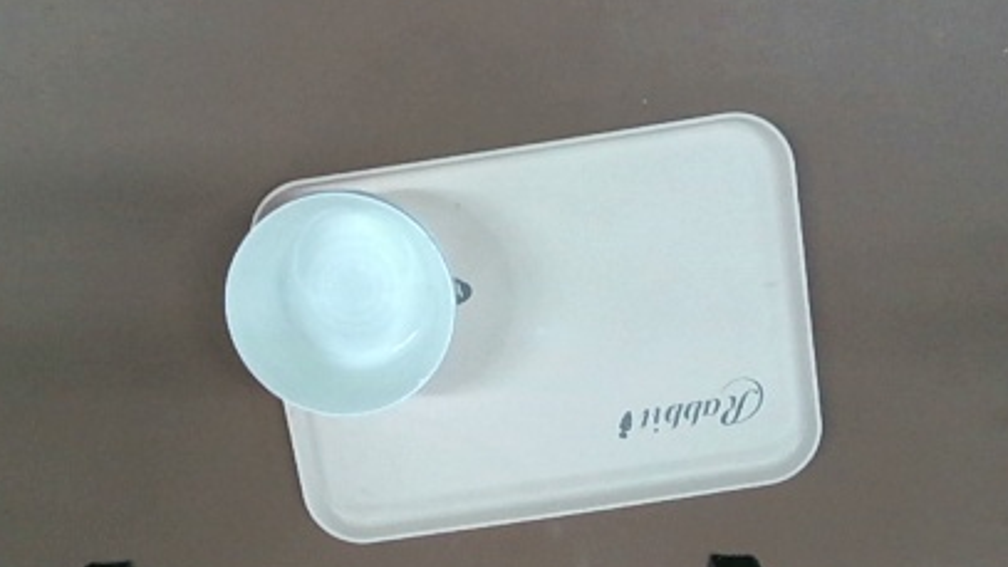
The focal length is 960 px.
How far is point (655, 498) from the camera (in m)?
0.57
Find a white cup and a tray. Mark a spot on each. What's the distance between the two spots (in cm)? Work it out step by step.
White cup: pixel (345, 295), depth ≈ 53.4 cm
Tray: pixel (632, 362), depth ≈ 55.6 cm
Difference across the image ≈ 16.8 cm
Depth difference = 55.6 − 53.4 = 2.2 cm
Total distance = √(difference across the image² + depth difference²) = √(16.8² + 2.2²) = 16.9 cm
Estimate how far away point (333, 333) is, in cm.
53.8
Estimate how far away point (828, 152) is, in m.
0.54
